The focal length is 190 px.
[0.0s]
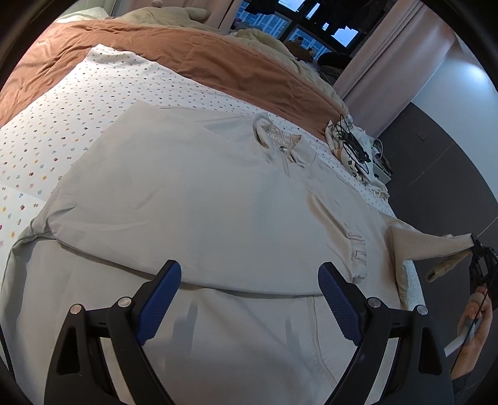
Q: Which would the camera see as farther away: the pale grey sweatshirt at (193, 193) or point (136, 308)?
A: The pale grey sweatshirt at (193, 193)
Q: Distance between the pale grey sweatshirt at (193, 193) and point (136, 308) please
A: ~162 millimetres
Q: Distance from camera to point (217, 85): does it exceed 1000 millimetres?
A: No
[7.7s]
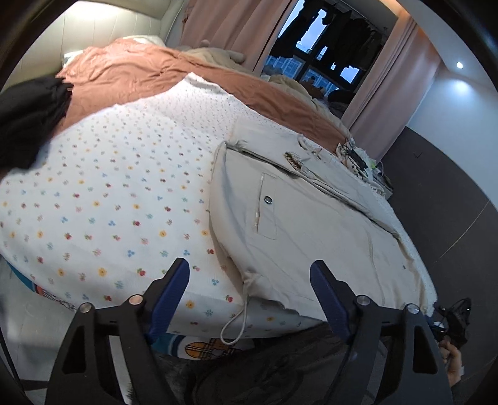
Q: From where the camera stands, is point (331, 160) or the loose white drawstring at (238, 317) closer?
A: The loose white drawstring at (238, 317)
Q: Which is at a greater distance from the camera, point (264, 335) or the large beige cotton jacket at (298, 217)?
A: The large beige cotton jacket at (298, 217)
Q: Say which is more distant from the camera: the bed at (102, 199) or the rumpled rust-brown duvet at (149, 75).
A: The rumpled rust-brown duvet
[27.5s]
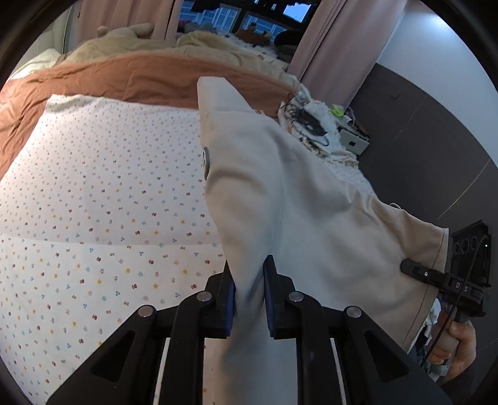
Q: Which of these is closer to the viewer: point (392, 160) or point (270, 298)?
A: Point (270, 298)
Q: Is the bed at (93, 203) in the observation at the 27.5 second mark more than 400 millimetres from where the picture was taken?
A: No
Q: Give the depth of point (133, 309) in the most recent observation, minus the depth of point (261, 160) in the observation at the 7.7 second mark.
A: -221 millimetres
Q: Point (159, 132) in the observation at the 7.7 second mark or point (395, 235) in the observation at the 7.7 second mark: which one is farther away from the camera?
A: Point (395, 235) in the observation at the 7.7 second mark
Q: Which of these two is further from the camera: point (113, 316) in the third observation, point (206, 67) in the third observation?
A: Point (206, 67) in the third observation
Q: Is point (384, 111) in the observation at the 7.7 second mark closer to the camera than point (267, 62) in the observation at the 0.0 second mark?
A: No
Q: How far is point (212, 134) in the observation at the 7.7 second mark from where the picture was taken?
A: ~415 millimetres
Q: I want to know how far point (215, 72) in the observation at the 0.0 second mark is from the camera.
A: ~453 millimetres
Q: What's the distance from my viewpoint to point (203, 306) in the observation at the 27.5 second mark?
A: ~70 millimetres
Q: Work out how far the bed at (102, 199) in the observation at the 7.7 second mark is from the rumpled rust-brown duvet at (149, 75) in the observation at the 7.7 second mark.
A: ~652 millimetres
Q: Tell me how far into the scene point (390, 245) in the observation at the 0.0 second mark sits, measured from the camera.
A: ~392 millimetres
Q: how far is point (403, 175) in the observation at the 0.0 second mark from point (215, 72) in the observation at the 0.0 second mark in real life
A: ~1597 millimetres
